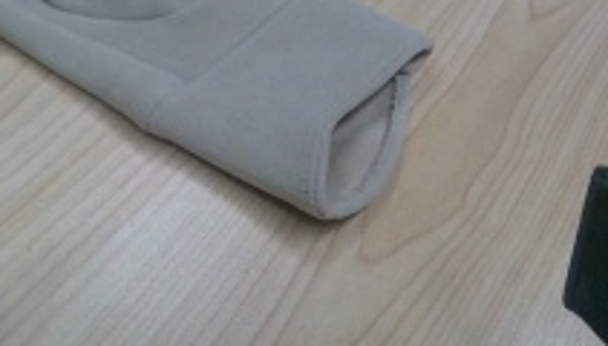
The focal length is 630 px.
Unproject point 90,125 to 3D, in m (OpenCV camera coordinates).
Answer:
(-0.061, -0.014, 0.173)

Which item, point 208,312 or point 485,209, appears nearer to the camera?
point 208,312

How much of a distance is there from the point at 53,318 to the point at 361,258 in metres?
0.073

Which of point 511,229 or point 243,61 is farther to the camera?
point 243,61

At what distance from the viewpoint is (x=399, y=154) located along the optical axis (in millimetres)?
179

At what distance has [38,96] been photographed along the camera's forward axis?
0.179m

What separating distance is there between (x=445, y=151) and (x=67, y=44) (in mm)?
120

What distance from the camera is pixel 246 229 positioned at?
0.155m

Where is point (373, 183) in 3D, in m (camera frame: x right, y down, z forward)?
(0.018, 0.003, 0.169)

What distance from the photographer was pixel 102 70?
18.5 centimetres

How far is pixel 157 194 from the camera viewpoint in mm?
159

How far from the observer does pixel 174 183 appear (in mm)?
163

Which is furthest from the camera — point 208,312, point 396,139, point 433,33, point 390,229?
point 433,33

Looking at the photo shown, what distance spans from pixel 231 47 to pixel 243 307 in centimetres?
9.2

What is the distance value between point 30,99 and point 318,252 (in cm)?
9.8

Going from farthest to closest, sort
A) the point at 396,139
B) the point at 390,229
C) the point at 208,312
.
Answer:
the point at 396,139 > the point at 390,229 > the point at 208,312

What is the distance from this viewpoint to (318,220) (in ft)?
0.527

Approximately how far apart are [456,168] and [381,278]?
1.74 inches

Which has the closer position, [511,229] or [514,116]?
[511,229]

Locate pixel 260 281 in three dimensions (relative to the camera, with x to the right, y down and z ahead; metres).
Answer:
(-0.010, 0.025, 0.146)

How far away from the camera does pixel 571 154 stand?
0.187 meters

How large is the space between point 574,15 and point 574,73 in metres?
0.035

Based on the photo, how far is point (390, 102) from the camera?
192 millimetres
